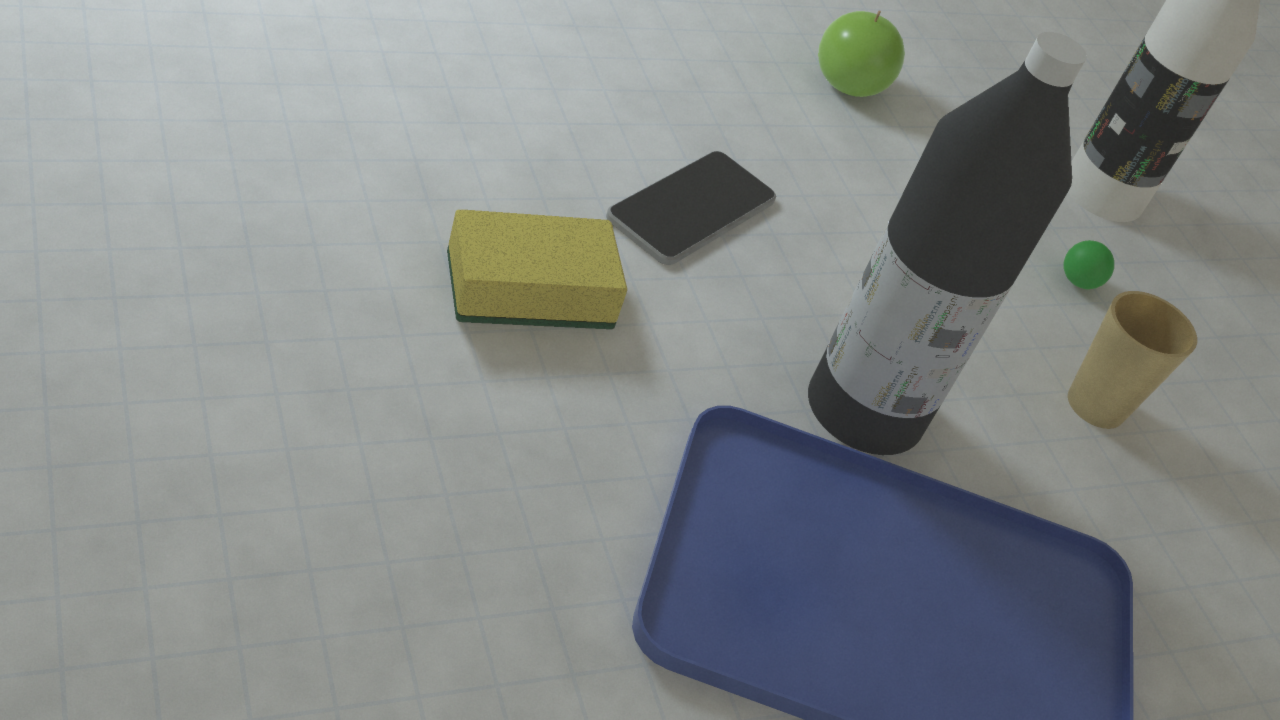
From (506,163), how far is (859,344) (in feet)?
1.075

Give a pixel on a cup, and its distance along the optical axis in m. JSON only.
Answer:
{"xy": [1127, 362], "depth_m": 1.044}

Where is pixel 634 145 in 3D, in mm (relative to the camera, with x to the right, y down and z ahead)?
(-4, -173, 1191)

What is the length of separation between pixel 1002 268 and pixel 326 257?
45.2 centimetres

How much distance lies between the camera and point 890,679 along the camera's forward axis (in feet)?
2.911

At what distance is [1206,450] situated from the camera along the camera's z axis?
1110mm

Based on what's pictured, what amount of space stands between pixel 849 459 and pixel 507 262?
268 mm

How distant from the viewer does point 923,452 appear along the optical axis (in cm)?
103.2

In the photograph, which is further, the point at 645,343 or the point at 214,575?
the point at 645,343

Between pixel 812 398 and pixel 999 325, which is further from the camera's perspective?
pixel 999 325

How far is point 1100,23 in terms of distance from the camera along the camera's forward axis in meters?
1.534

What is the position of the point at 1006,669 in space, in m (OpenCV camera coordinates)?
(0.227, 0.192, 0.915)

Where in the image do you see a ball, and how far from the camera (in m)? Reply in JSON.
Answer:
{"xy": [1089, 264], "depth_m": 1.182}

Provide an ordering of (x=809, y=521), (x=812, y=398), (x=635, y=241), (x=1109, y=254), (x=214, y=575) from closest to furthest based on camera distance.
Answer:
(x=214, y=575) < (x=809, y=521) < (x=812, y=398) < (x=635, y=241) < (x=1109, y=254)

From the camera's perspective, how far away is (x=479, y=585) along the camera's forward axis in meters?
0.863

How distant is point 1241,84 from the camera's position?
1.520 m

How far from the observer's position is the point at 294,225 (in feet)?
3.378

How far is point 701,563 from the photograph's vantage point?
2.991 ft

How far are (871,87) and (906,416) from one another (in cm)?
40.7
